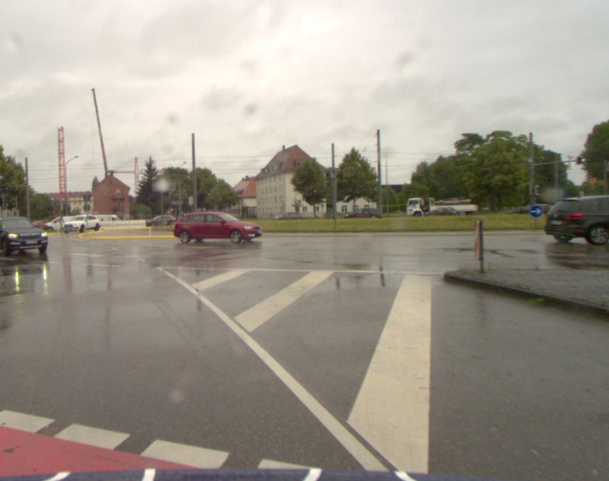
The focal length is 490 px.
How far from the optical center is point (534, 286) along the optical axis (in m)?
10.1

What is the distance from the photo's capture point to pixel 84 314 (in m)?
7.80

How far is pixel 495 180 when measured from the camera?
8194 centimetres

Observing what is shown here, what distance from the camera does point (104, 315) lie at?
25.6 ft

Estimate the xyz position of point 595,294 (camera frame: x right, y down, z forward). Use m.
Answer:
(4.22, 0.81, 9.48)

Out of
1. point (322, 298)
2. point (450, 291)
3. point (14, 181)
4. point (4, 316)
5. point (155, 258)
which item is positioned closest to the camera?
point (4, 316)

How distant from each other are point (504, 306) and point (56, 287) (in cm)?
893

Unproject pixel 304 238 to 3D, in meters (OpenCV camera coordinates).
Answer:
(-0.32, -0.09, 25.34)

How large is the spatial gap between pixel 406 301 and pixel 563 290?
2.52 m

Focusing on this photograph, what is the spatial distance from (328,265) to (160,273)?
4.74 meters

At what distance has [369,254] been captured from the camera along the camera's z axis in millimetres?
17547

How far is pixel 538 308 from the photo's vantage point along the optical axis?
27.6ft

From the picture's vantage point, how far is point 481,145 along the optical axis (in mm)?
89090

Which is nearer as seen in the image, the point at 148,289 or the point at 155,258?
the point at 148,289

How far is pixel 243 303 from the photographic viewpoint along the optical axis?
29.8ft

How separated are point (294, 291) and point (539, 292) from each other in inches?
157

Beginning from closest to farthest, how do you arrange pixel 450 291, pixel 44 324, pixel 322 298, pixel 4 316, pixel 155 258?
pixel 44 324 → pixel 4 316 → pixel 322 298 → pixel 450 291 → pixel 155 258

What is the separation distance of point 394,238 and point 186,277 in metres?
13.9

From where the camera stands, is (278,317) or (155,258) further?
(155,258)

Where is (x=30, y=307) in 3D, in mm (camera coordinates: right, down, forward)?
(-5153, 1316, 8269)

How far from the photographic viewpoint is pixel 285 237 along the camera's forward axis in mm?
25987

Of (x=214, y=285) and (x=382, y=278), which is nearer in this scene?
(x=214, y=285)

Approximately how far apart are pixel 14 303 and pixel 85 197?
28.7 m
